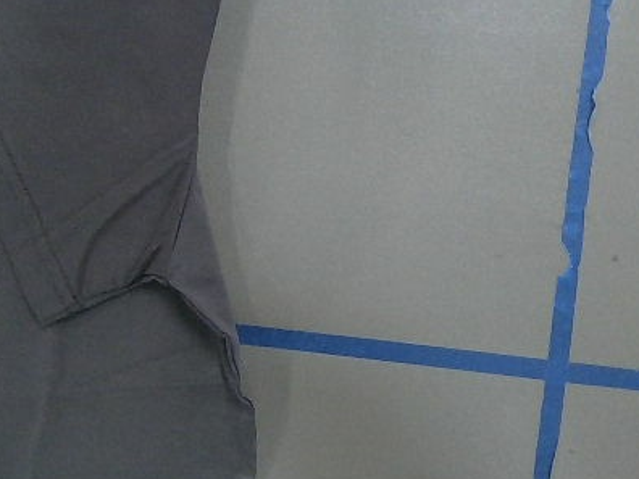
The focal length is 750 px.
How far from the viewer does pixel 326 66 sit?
1.174ft

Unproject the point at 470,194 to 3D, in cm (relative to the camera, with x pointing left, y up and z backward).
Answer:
(-7.2, 2.2, -35.8)

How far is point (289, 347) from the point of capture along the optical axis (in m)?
0.363

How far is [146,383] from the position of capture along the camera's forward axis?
1.189 ft

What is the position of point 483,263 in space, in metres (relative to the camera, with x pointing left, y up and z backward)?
(-0.078, -0.011, -0.359)

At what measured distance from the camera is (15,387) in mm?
364

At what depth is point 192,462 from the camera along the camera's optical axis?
0.363 metres

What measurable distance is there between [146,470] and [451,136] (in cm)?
21.9

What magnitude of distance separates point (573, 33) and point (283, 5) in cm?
13.9

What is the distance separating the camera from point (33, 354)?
0.363m

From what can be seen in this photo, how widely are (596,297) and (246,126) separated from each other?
0.610 feet

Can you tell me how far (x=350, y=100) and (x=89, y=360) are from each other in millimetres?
179

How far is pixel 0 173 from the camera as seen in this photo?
0.361m

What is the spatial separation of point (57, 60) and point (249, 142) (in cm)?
10.2

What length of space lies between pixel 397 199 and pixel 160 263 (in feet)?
0.386

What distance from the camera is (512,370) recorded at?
36.0 cm

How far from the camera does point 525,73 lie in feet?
1.167

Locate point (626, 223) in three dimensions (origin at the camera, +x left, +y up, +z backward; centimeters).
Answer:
(-14.6, 0.8, -35.7)
